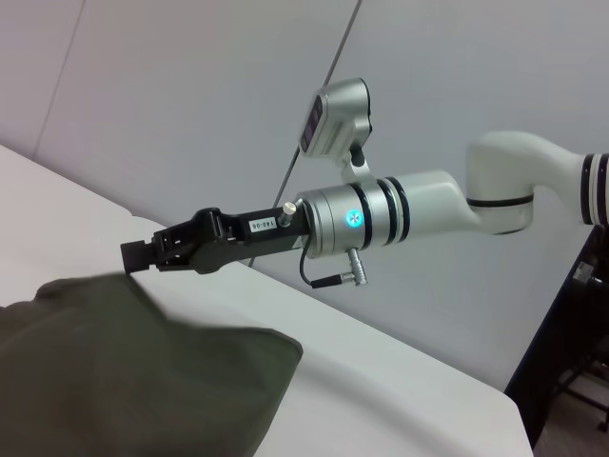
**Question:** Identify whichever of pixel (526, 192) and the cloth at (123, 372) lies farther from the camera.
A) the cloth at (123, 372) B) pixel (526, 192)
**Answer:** B

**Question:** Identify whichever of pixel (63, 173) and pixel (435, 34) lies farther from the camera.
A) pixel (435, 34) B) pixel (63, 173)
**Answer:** B

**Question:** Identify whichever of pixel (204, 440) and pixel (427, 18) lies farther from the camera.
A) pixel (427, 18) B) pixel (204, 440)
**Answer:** A

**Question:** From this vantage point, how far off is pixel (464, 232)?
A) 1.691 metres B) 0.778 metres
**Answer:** B

